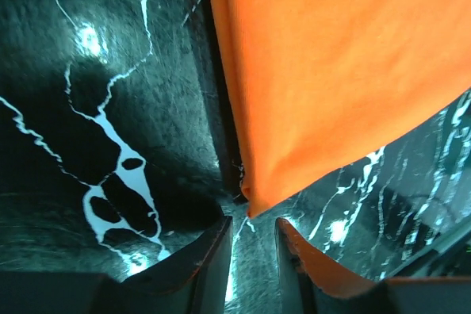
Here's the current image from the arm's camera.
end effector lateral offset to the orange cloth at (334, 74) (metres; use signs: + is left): -0.037
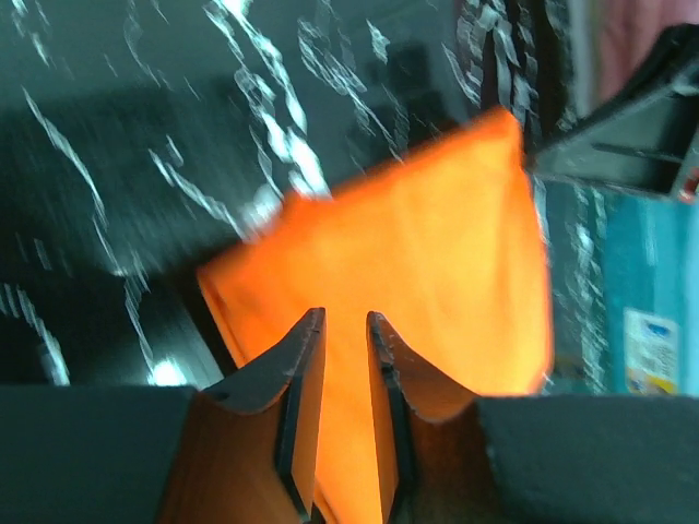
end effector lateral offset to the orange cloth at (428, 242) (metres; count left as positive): -0.042
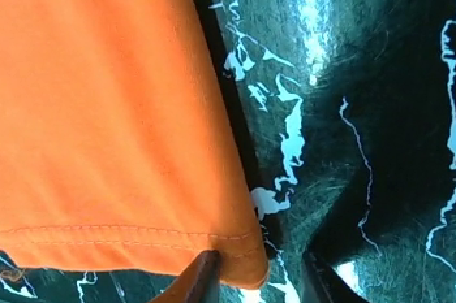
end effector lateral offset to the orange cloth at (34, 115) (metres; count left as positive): +0.066
